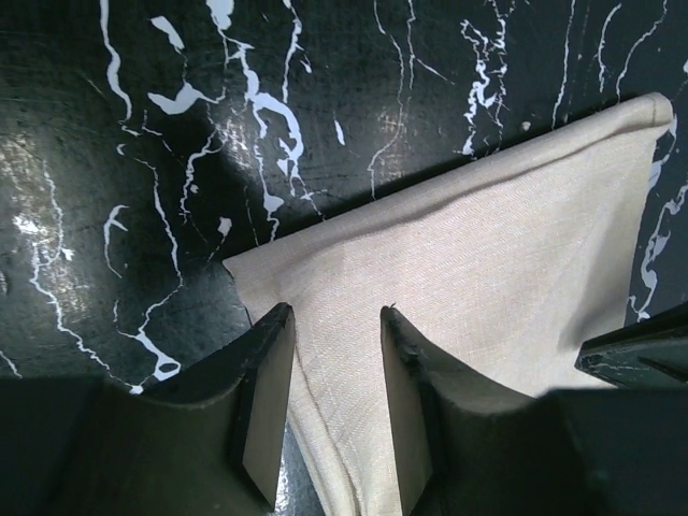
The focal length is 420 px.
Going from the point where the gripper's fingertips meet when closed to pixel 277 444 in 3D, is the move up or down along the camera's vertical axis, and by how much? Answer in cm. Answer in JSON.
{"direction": "down", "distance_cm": 3.1}

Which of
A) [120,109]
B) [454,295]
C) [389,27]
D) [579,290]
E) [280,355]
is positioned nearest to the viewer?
[280,355]

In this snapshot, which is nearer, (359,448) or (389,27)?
(389,27)

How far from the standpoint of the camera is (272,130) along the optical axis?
0.159 meters

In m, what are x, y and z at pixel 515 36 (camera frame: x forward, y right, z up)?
(0.188, 0.077, 0.102)

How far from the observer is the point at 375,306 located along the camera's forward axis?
19.7 centimetres

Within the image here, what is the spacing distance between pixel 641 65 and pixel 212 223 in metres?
0.242

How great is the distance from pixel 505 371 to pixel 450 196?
13.2 centimetres

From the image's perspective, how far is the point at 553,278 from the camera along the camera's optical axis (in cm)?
23.9

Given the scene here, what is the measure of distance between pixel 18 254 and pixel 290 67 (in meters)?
0.114

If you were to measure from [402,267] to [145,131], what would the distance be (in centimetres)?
11.8

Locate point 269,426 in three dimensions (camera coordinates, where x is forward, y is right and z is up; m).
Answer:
(0.100, -0.018, -0.039)

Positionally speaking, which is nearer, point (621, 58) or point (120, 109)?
point (120, 109)

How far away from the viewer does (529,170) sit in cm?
20.3

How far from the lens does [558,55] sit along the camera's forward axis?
20.2 cm

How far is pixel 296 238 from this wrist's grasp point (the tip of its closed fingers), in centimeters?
4.1

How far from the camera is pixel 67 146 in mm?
134

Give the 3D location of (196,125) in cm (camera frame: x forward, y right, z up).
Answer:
(14.8, -5.3, 4.8)

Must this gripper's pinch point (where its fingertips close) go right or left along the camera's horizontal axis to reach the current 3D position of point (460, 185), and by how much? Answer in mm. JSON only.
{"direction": "right", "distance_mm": 54}

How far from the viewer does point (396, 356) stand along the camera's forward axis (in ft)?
0.352

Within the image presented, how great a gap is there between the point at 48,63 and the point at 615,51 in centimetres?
25.2

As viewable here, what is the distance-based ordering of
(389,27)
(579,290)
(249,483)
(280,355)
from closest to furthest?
(249,483) < (280,355) < (389,27) < (579,290)

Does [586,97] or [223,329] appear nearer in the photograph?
[223,329]

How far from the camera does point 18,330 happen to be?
0.483 ft

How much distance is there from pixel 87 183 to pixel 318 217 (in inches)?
3.38

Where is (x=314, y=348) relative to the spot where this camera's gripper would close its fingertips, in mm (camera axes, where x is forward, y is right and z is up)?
(39, -12, -20)

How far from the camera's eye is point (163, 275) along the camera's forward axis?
0.531ft
